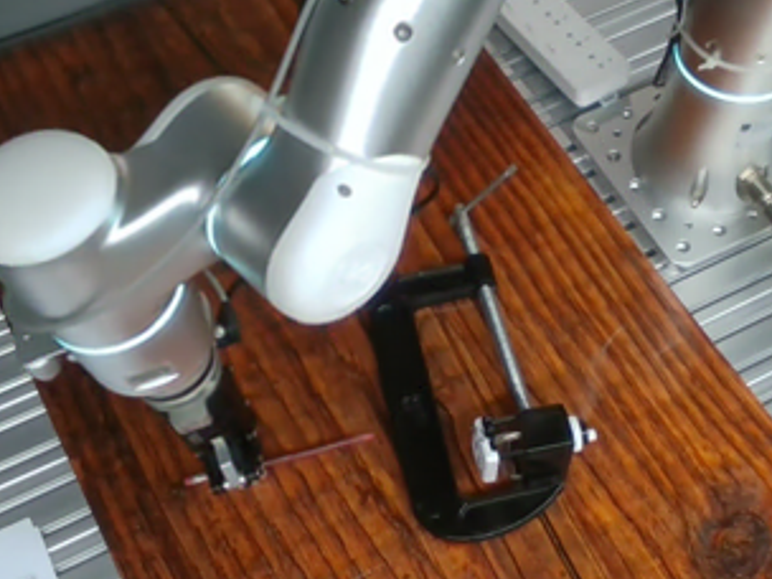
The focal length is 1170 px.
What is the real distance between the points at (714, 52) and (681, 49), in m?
0.050
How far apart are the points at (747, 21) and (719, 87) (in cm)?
8.5
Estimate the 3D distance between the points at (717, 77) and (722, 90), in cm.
1.5
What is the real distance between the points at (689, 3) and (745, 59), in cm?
7.4
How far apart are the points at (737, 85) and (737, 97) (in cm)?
1.7
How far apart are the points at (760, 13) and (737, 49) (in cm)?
4.6
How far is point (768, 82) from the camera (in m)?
1.092
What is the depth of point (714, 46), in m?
1.069
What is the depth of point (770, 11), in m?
1.014
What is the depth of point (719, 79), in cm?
109.5
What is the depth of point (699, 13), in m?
1.062
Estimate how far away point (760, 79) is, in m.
1.086
